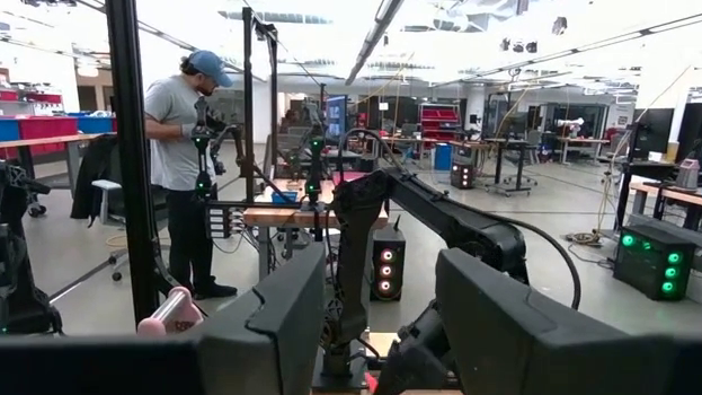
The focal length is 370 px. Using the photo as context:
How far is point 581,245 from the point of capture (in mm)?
4082

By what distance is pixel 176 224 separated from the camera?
2.153m

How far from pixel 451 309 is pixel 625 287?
3.912 m

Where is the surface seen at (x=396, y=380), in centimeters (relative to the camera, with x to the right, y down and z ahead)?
(5.4, 22.1, 44.1)

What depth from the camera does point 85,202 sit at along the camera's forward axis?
9.642 ft

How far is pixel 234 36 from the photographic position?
4961 millimetres

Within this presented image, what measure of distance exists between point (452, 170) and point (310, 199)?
4914 mm

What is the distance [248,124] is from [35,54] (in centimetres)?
422.8

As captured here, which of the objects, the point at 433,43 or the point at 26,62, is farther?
the point at 433,43

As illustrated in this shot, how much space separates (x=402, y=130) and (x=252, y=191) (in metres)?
4.475

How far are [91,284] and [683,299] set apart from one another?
15.279 ft

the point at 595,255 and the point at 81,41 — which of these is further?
the point at 81,41

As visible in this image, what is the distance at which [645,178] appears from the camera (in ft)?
11.057

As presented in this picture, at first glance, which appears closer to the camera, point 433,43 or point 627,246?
point 627,246

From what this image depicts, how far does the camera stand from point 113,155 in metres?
2.948

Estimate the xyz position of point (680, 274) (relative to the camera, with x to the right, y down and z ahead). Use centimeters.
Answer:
(256.6, 60.2, 284.5)

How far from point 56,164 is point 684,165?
6609mm

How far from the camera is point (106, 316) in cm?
237.1

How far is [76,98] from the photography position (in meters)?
4.772

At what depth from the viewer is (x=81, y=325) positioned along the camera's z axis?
7.446 feet

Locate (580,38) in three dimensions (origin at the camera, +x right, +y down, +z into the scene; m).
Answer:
(3.120, -2.149, 4.926)

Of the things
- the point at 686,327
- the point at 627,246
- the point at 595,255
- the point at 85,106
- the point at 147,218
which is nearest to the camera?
the point at 147,218

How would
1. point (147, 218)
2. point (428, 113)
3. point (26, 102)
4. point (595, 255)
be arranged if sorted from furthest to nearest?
point (428, 113) > point (26, 102) > point (595, 255) > point (147, 218)
